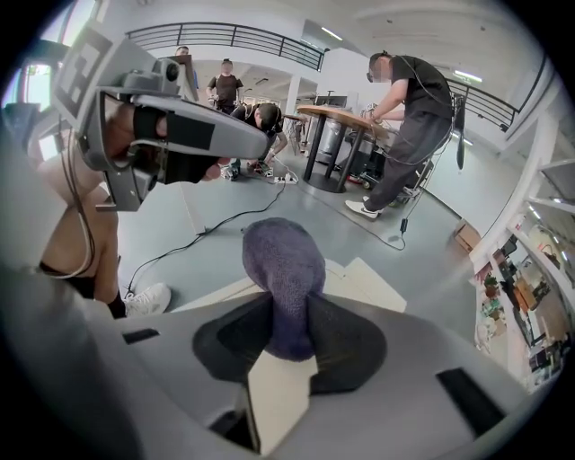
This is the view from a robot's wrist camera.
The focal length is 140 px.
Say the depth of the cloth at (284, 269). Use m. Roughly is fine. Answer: It's 0.10 m away.
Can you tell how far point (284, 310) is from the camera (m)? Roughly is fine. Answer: Roughly 0.09 m from the viewpoint.
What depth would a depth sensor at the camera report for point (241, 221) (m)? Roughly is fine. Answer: Depth: 0.79 m.
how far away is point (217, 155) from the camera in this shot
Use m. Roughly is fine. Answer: Looks like 0.09 m.
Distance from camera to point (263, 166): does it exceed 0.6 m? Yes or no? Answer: Yes
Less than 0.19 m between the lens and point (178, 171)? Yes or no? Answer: Yes
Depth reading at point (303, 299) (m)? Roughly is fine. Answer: It's about 0.09 m away.
